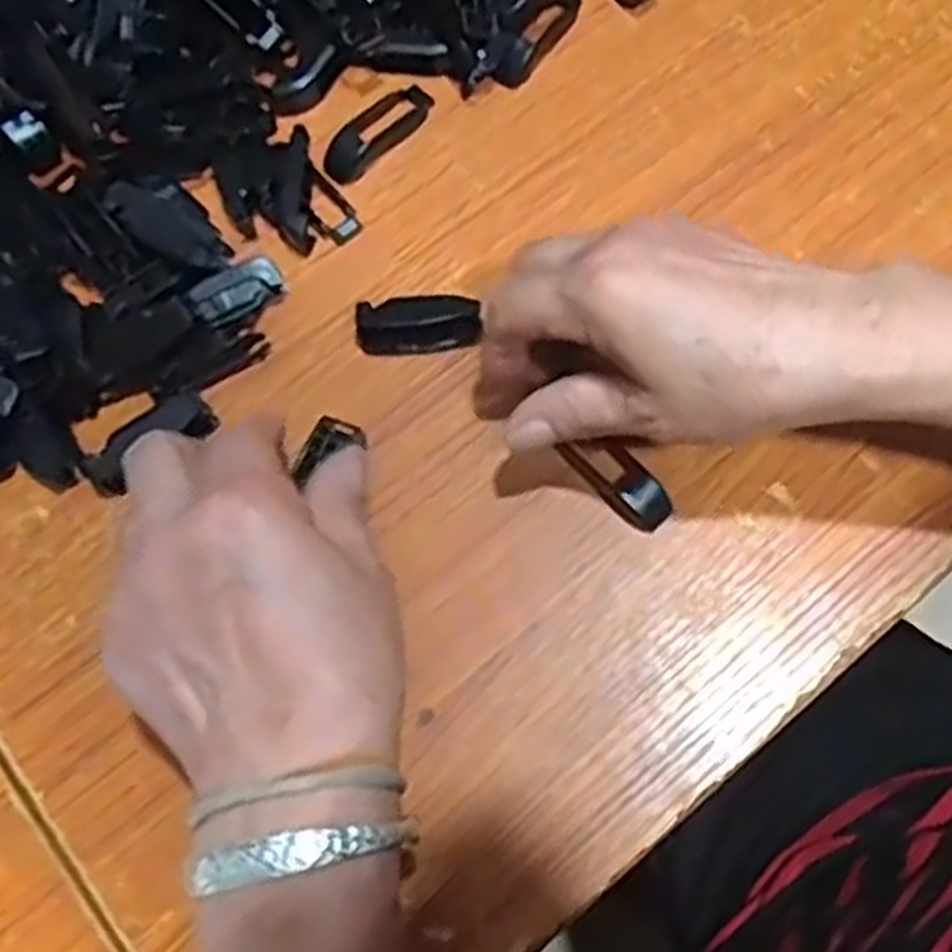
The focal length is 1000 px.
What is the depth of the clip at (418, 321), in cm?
40.4
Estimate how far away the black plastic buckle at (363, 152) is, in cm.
44.1
